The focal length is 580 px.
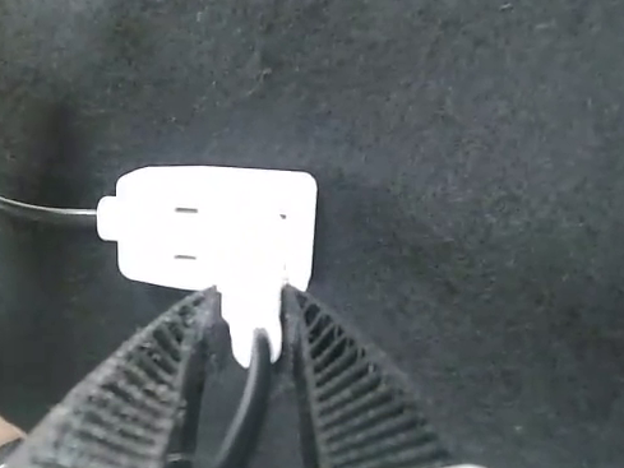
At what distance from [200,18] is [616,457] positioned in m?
0.154

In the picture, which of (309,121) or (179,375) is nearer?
(179,375)

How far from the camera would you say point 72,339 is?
16.4 cm

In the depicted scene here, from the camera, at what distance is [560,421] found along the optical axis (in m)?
0.154

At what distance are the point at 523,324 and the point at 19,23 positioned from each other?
15.0 cm

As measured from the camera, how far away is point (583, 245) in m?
0.144

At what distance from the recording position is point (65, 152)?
0.152 meters

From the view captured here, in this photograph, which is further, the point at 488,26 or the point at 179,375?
the point at 488,26

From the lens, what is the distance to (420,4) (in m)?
0.136

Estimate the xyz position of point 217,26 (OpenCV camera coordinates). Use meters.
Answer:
(-0.023, -0.051, 0.141)

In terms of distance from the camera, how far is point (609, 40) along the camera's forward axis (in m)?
0.134

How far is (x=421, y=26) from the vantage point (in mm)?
137

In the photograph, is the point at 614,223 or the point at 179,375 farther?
the point at 614,223

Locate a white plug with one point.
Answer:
(253, 327)

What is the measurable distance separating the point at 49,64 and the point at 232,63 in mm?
49

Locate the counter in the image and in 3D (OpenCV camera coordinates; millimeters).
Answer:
[495, 189], at (44, -11, 143)

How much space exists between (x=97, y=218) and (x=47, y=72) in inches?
1.58

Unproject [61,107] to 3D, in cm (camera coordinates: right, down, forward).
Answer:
(-6.6, -3.3, 15.0)

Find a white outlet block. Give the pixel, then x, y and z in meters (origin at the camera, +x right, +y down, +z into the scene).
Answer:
(208,221), at (-0.026, -0.003, 0.146)

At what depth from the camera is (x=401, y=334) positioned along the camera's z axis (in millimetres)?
154
